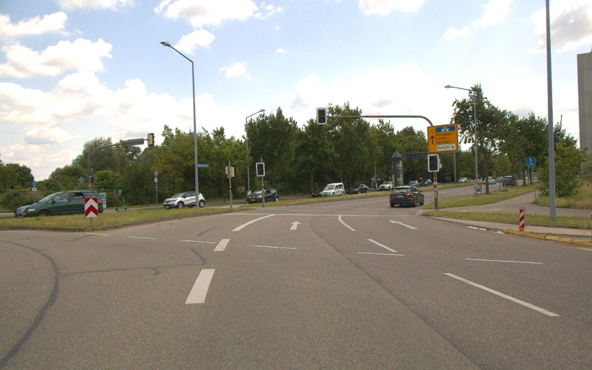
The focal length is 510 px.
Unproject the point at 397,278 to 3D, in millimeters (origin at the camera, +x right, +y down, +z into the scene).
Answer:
(1644, 1439, 8196)

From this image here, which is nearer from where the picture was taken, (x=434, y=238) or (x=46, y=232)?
(x=434, y=238)

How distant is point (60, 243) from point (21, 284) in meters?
7.58

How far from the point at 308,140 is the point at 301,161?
10.4 feet

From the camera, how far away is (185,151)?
55.8 m

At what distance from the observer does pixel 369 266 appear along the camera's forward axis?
950 centimetres

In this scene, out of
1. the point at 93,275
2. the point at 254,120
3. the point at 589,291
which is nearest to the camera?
the point at 589,291

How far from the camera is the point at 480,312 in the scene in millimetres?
5900

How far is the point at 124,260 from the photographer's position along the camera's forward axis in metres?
11.1

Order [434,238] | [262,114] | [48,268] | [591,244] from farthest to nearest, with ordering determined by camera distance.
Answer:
[262,114] > [434,238] > [591,244] > [48,268]

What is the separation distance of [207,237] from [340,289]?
8988mm

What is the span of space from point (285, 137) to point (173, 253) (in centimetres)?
5263

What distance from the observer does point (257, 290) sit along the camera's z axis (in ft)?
24.2

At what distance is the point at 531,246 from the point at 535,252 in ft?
3.41

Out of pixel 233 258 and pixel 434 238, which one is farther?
pixel 434 238

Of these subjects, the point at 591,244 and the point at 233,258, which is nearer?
the point at 233,258

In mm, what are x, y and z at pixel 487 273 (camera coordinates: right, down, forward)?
(3202, 1407, 8470)

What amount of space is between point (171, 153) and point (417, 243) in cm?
4438

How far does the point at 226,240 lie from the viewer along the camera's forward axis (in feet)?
48.2

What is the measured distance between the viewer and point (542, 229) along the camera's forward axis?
51.3 ft

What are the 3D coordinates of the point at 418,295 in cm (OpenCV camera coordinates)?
(169, 145, 699)

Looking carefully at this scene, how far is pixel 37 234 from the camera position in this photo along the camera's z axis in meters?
19.3

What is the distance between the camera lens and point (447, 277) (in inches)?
321
